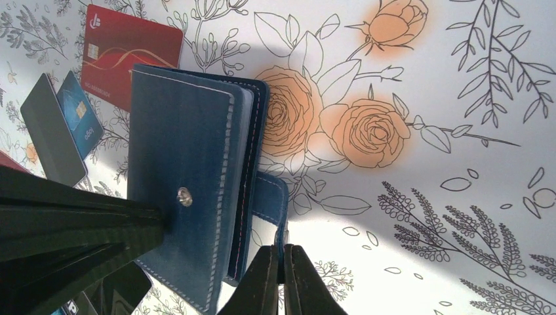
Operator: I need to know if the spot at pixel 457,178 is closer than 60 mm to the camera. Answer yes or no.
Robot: no
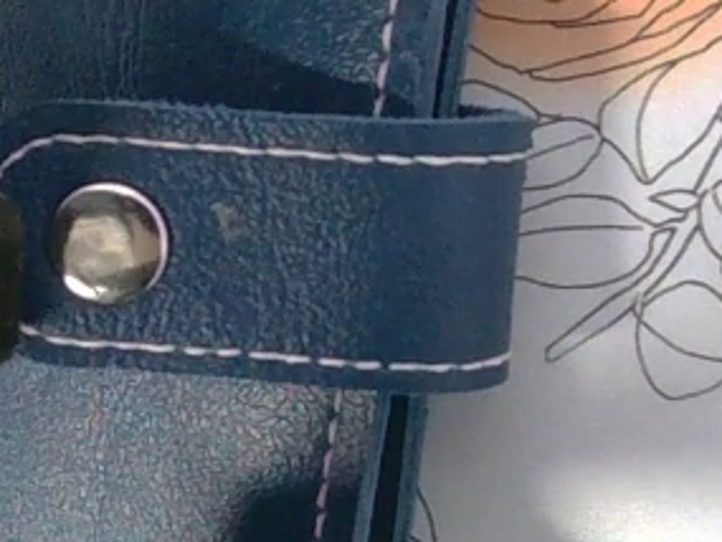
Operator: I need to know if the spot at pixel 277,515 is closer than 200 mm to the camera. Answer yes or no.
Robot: yes
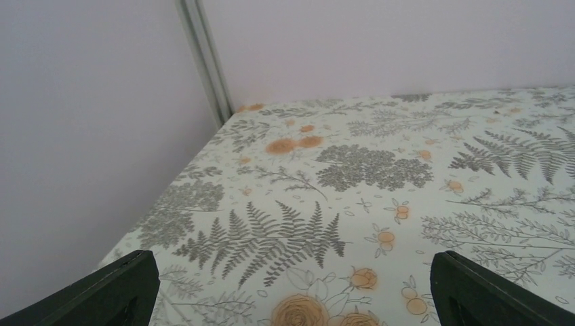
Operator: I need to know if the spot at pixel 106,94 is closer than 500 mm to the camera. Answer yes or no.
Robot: yes
